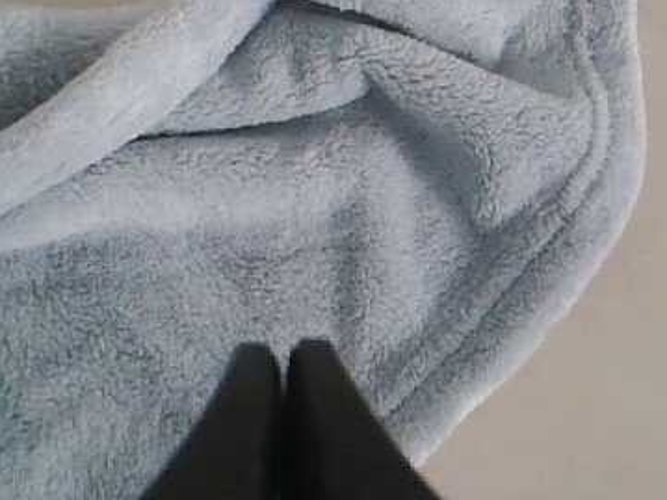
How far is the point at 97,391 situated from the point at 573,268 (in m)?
0.139

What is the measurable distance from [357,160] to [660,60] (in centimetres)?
10.9

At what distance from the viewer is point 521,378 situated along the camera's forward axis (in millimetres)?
278

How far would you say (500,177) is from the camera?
0.859ft

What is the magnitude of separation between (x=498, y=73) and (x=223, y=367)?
12.0cm

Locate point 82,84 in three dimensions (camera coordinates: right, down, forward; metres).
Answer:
(-0.059, -0.039, 0.212)

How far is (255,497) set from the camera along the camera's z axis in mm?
82

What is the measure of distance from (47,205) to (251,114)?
0.201 feet

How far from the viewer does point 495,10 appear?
27.2 centimetres

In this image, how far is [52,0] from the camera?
0.914 feet

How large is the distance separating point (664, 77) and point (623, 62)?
0.086 feet

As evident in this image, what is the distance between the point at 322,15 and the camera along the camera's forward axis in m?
0.253

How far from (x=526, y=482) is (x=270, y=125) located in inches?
4.97

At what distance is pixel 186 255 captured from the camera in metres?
0.265

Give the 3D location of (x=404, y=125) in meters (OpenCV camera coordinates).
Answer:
(0.021, -0.037, 0.268)

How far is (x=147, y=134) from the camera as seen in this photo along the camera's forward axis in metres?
0.257

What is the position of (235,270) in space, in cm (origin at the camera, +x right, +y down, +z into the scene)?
(-2.9, 0.6, 26.7)

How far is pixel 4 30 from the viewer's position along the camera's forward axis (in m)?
0.218
